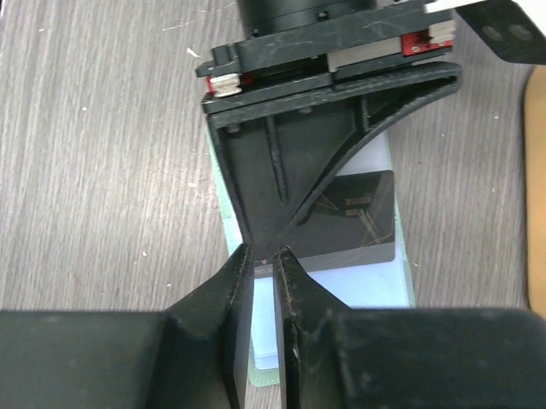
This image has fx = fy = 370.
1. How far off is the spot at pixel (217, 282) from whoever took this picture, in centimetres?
10.2
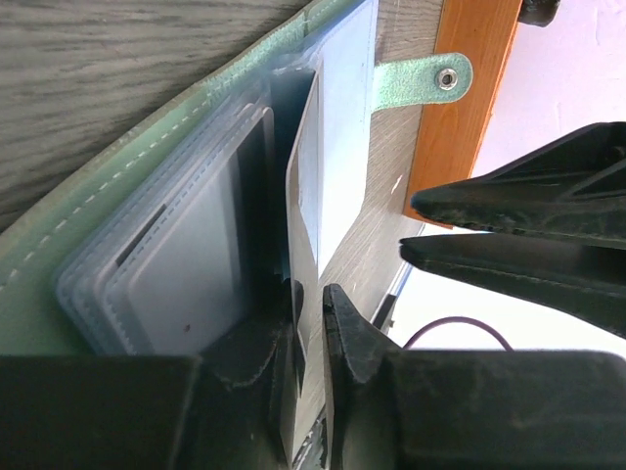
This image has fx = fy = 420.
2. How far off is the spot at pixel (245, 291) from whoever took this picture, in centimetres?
10.4
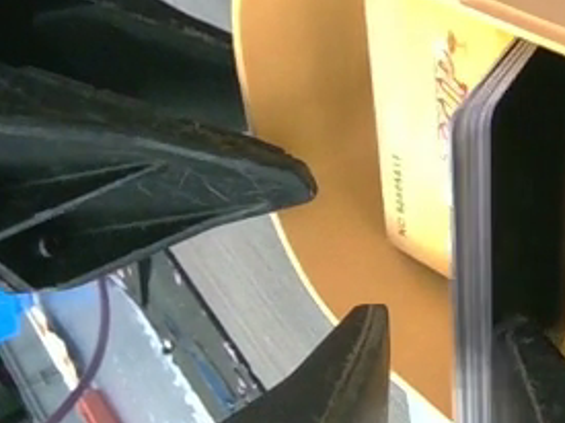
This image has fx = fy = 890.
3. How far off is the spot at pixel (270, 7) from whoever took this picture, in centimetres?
20.1
